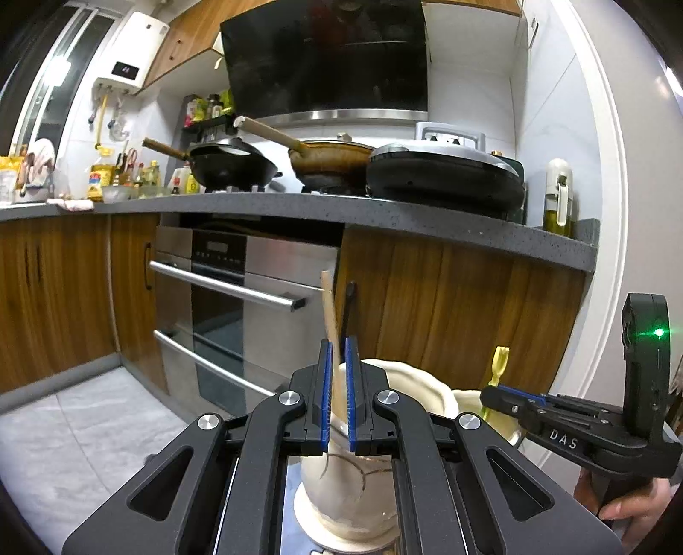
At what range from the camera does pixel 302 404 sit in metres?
0.076

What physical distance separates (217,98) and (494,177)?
1412 millimetres

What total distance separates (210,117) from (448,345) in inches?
56.10

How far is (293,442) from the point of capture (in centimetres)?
6.5

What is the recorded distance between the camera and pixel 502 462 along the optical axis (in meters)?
0.050

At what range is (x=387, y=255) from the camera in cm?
41.5

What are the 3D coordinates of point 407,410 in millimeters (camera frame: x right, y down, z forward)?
(20, 40, 73)

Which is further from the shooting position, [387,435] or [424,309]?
[424,309]

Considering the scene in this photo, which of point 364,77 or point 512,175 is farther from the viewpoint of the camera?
point 364,77

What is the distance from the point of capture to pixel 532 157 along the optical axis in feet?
1.889

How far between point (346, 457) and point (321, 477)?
24 millimetres

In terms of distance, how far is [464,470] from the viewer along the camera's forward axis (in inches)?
2.07

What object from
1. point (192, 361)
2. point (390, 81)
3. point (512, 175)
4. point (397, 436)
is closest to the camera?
point (397, 436)

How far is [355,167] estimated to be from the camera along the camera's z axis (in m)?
0.624

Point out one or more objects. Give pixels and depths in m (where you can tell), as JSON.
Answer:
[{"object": "overhanging grey counter", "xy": [427, 214], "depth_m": 0.359}, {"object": "wooden chopstick", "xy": [331, 316]}]

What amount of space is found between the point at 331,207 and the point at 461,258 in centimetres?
21.9

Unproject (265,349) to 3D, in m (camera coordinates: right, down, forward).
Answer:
(-0.162, 0.143, 0.529)

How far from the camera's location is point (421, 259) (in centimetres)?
39.7
